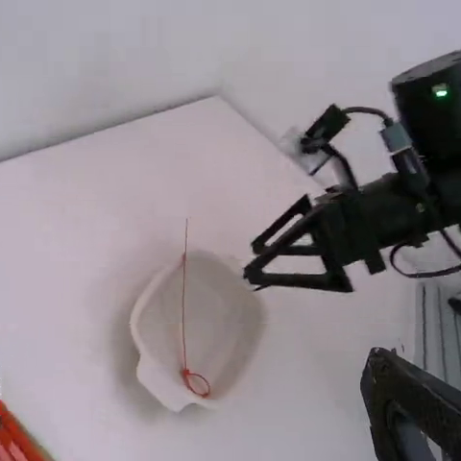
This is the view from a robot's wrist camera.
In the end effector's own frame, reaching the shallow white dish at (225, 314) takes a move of 6.0 cm to the right, 24.0 cm down and 32.8 cm forward.
